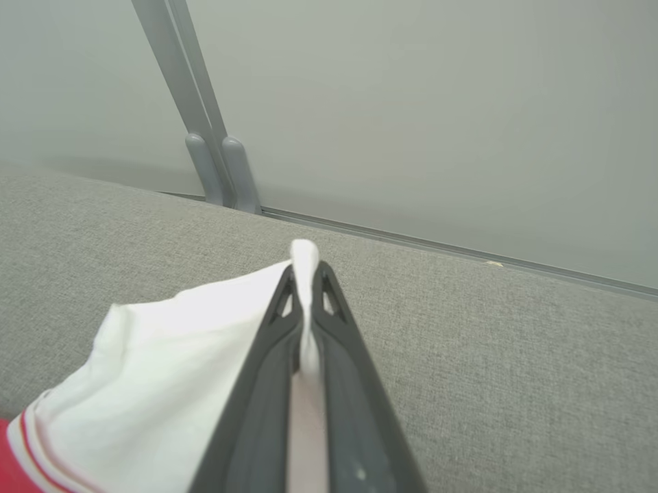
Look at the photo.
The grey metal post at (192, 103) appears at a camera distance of 49.9 cm.
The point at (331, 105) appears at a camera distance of 44.9 cm.
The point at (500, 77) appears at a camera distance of 37.8 cm.
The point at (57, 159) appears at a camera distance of 66.8 cm.
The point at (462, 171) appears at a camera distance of 48.4 cm.
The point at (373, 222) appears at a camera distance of 60.5 cm.
